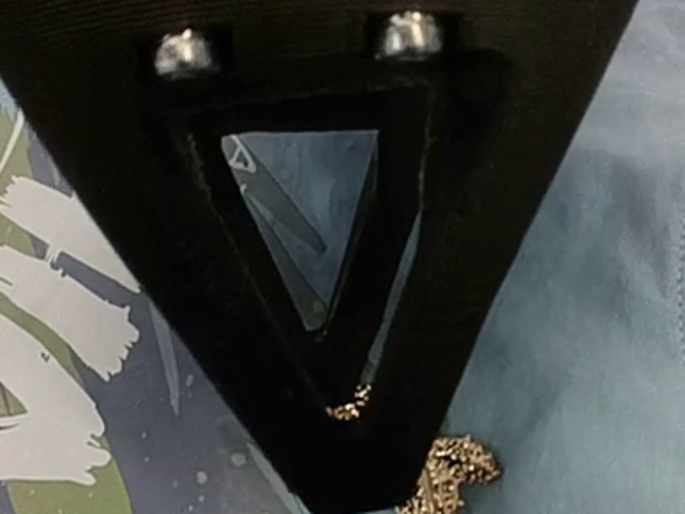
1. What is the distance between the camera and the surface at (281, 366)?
2.8 inches
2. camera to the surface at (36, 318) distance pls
7.2 inches
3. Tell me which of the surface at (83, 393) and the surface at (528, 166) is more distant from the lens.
The surface at (83, 393)
